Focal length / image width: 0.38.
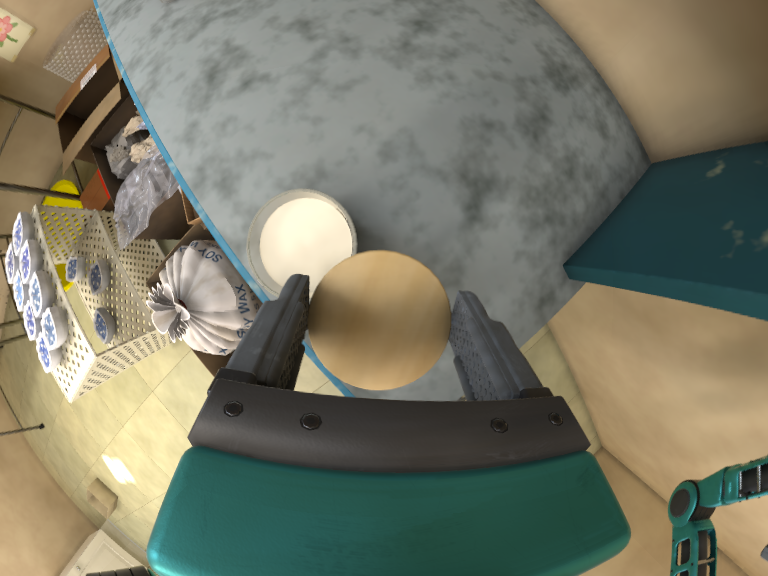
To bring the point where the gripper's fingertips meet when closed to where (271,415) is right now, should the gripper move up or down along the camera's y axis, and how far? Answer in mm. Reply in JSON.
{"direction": "down", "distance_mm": 18}

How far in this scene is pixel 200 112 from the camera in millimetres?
216

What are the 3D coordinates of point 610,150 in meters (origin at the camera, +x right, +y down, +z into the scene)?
(0.279, -0.169, 0.255)

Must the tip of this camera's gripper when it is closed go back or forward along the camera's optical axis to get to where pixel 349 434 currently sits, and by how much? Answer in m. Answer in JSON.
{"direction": "back", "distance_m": 0.098}

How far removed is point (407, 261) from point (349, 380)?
0.07 m

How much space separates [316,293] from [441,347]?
73 millimetres

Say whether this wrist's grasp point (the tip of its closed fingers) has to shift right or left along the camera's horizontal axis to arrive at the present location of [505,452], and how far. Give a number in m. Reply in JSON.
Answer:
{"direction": "right", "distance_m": 0.028}

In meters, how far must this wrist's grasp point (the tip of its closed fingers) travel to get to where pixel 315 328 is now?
0.04

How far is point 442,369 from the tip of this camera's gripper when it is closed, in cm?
14.6

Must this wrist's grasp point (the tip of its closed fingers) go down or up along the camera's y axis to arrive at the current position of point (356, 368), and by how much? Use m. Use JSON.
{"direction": "down", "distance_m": 0.034}

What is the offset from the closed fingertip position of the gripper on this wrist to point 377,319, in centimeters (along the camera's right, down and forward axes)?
(-0.2, 0.7, -0.3)

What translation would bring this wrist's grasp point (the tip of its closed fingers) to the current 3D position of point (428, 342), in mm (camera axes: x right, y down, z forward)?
(25, 20, 1)

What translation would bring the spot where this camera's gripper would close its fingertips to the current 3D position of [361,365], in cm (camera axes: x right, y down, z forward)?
(-1.1, 3.2, -0.1)

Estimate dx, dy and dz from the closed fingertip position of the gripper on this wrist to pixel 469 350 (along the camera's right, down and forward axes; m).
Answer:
(0.039, 0.019, -0.028)

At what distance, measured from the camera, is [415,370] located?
0.15 metres

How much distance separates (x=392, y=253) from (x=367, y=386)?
0.07m

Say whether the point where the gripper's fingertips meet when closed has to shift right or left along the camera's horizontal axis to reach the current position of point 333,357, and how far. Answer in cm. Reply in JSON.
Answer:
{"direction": "left", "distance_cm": 2.6}

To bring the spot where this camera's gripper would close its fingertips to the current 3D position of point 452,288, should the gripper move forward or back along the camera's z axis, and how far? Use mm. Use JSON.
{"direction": "forward", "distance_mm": 106}

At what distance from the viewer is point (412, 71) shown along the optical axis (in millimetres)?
229

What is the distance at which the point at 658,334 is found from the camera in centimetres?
43.8
